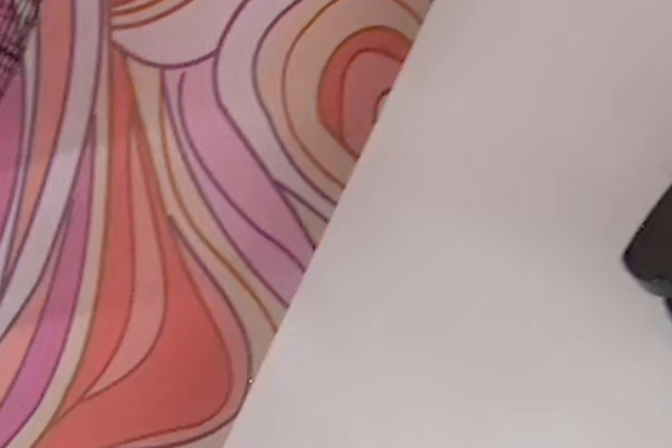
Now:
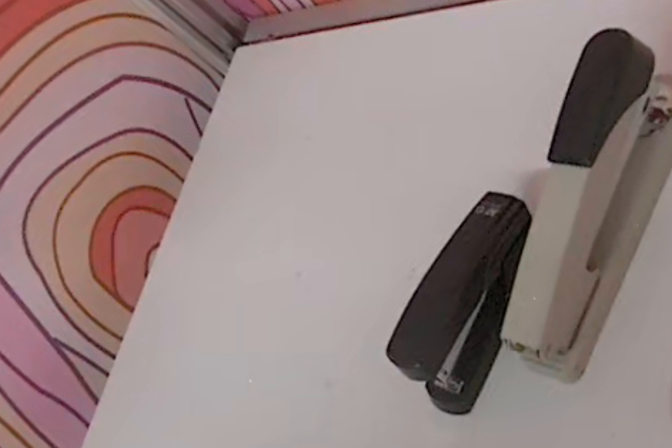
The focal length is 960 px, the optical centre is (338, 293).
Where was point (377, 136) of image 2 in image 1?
out of view
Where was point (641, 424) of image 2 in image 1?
out of view
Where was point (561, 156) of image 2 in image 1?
out of view
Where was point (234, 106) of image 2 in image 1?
out of view
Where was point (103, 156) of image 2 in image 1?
out of view
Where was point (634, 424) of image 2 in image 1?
out of view
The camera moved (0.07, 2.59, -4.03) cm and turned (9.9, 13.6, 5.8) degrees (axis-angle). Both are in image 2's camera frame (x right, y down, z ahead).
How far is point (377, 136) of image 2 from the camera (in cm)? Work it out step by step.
Same point in image 1: out of view, so can't triangulate
Estimated depth: about 63.5 cm
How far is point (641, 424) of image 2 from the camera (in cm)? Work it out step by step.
Same point in image 1: out of view, so can't triangulate
Estimated depth: about 43.0 cm
